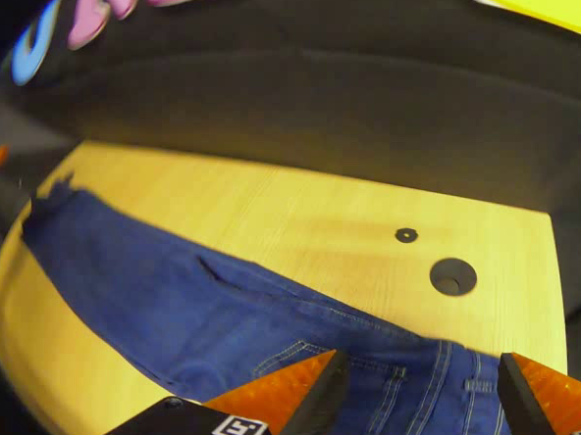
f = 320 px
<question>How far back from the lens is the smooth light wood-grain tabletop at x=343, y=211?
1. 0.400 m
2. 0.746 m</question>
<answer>1. 0.400 m</answer>
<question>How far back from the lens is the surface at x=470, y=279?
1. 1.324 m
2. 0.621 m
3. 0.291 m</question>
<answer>3. 0.291 m</answer>
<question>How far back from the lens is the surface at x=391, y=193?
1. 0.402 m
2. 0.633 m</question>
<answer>1. 0.402 m</answer>
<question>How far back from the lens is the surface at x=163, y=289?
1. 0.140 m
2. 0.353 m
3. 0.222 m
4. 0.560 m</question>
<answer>2. 0.353 m</answer>
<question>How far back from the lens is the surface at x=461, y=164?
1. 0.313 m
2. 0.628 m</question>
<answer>1. 0.313 m</answer>
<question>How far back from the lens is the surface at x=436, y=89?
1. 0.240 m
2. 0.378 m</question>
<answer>1. 0.240 m</answer>
